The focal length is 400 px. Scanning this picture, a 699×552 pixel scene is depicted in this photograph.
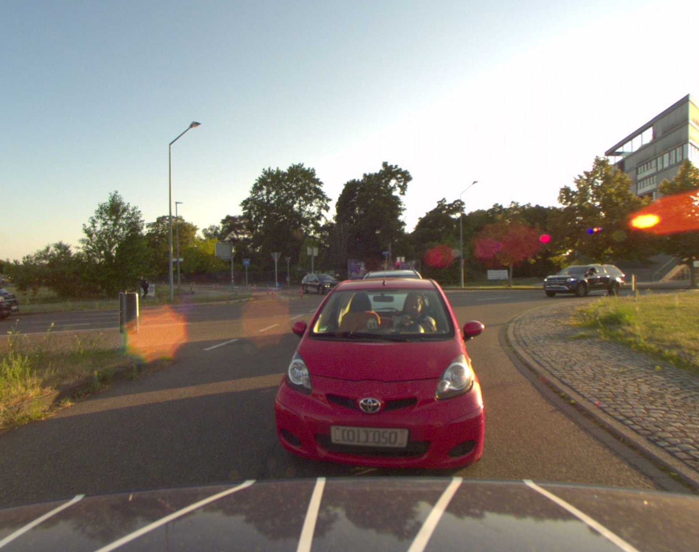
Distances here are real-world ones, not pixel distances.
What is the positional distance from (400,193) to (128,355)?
46.7m

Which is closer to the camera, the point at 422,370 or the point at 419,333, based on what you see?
the point at 422,370

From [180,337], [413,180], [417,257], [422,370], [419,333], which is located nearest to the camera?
[422,370]

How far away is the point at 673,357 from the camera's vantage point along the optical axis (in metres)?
6.71

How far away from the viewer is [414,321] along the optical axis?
4.48 metres

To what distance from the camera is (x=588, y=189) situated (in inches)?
1725

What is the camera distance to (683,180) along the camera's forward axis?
139 feet

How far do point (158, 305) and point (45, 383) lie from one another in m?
17.4

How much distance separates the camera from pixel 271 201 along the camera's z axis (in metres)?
67.0

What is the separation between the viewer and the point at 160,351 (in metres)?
8.72

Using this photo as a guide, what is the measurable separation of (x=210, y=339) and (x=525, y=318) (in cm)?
985

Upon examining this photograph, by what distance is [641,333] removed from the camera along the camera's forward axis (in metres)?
8.71

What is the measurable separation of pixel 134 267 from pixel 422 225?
2042 inches

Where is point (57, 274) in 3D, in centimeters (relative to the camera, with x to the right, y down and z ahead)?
(-1872, -7, 2440)

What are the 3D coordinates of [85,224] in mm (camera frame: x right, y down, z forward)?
(-18943, -3636, 27446)

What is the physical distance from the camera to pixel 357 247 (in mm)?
51687

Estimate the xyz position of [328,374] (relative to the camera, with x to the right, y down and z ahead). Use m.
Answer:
(-0.19, 0.79, 3.21)

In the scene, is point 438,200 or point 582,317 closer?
point 582,317

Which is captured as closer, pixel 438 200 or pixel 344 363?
pixel 344 363

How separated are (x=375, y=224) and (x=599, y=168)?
2374 cm

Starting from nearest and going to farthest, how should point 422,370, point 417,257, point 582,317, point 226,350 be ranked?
point 422,370 < point 226,350 < point 582,317 < point 417,257

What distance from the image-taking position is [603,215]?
43596mm

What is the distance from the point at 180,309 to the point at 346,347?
17.5 metres
